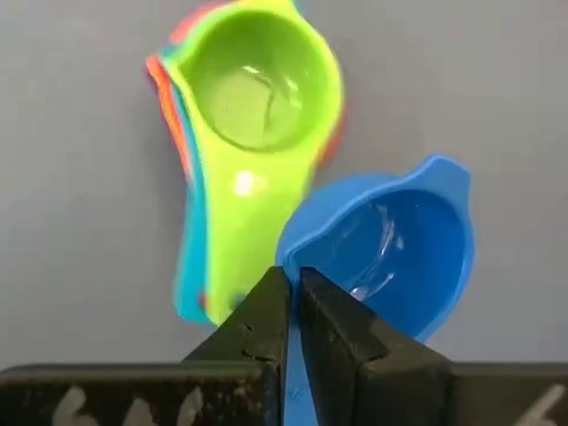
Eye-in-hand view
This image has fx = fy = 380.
[request] Compare the green cup at (255, 96) with point (563, 66): which one is closer to the camera?
[reply] the green cup at (255, 96)
[request] Compare the blue measuring cup at (385, 256) with point (79, 197): which one is closer to the camera?
[reply] the blue measuring cup at (385, 256)
[request] Compare point (253, 256) with point (290, 89): which one is closer to the camera?
[reply] point (253, 256)
[request] Compare point (534, 277) with point (37, 71): which one is closer to the camera?
[reply] point (37, 71)
